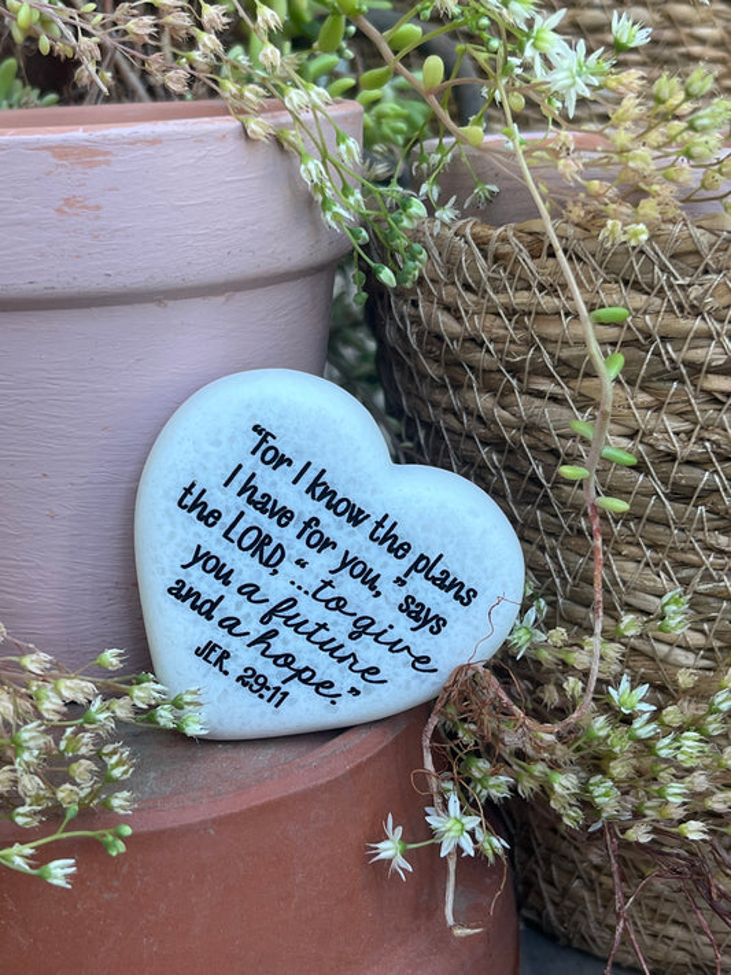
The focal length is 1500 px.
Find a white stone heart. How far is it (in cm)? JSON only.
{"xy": [310, 561], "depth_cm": 37.9}
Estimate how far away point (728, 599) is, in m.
0.385
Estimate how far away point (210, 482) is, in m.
0.372
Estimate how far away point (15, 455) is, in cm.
37.8
